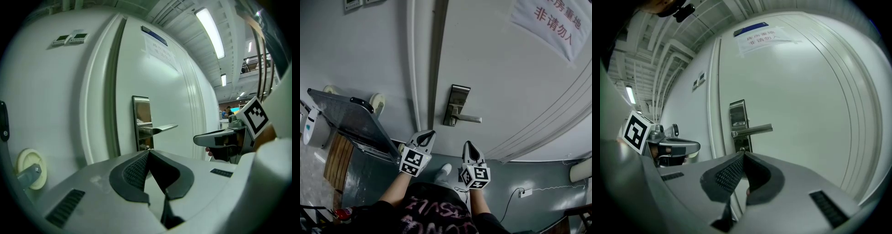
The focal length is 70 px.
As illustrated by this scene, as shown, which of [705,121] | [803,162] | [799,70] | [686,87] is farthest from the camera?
[686,87]

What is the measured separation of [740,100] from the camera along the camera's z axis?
27.8cm

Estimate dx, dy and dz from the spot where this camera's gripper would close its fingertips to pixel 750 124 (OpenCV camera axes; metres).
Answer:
(0.021, -0.027, 0.151)

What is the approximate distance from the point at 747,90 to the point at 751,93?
25mm

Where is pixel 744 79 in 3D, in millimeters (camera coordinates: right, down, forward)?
(-6, -170, 283)

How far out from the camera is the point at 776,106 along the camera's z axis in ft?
0.74

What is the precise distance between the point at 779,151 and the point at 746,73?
0.34 meters

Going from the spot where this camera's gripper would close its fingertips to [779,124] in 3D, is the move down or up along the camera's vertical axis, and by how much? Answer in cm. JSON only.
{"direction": "up", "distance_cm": 3.0}

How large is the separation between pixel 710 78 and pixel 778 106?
1.484ft

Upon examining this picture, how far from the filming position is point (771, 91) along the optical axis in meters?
0.24

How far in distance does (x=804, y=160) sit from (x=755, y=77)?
37.0 centimetres

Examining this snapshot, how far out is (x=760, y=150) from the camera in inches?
9.12

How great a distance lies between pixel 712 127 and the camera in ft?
1.15

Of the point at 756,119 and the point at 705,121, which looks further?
the point at 705,121

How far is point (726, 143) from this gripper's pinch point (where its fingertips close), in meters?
0.21

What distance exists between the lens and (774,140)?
21.9 centimetres

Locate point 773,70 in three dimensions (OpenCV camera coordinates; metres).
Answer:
(0.112, -0.194, 0.238)

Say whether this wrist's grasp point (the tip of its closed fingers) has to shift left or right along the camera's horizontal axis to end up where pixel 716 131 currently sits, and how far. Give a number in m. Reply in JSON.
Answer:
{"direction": "left", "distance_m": 0.145}

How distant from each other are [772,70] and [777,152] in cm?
31.1

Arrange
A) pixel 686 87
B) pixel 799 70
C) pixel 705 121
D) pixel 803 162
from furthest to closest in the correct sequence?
pixel 686 87
pixel 705 121
pixel 799 70
pixel 803 162

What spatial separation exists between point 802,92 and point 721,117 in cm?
34.5

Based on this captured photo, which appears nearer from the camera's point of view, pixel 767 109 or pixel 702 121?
pixel 767 109

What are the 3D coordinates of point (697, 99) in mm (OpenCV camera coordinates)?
(-385, -150, 476)

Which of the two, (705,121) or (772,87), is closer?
(772,87)

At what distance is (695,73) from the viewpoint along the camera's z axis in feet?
1.86

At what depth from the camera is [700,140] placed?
41.9 centimetres

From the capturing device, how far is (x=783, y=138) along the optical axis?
20.8 centimetres
